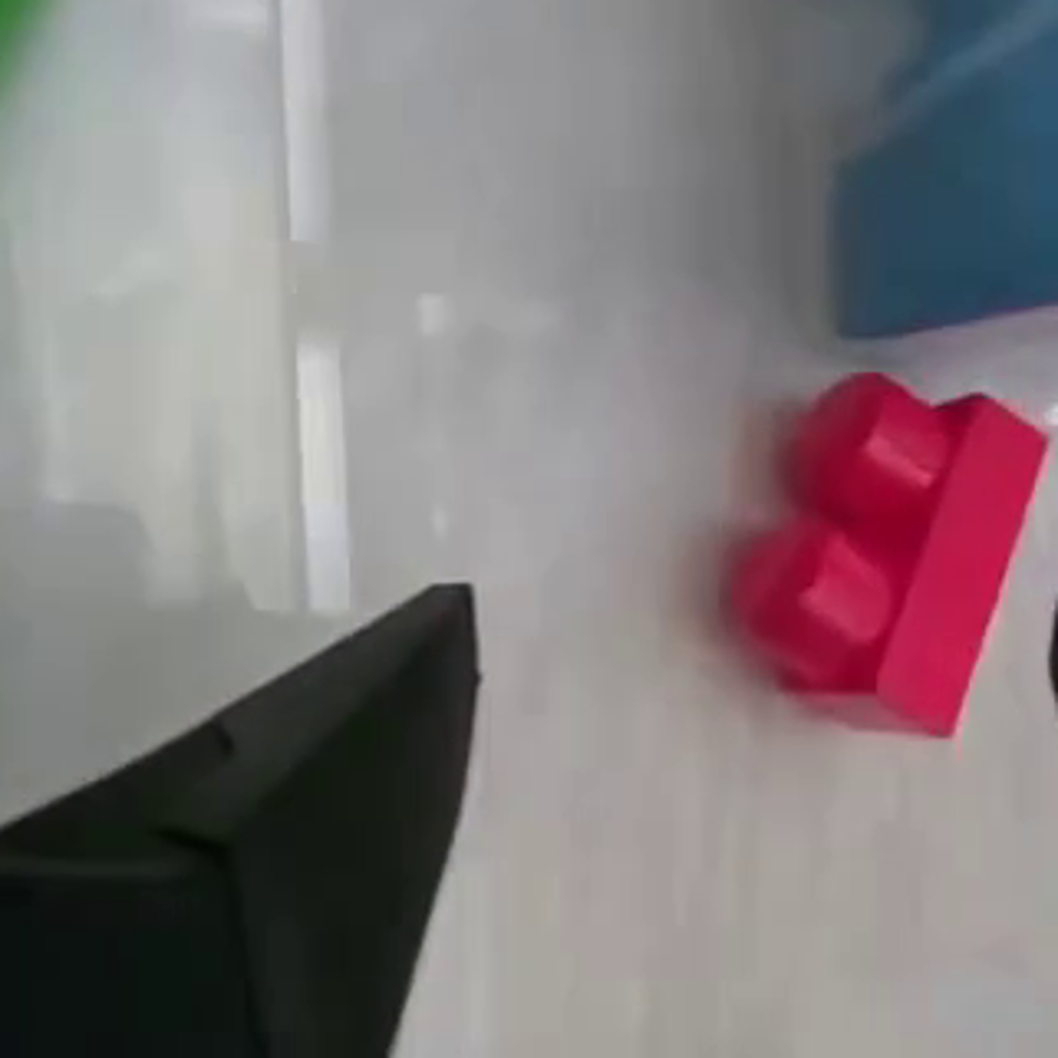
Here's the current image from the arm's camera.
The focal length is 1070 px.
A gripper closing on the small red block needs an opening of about 1.6 in.
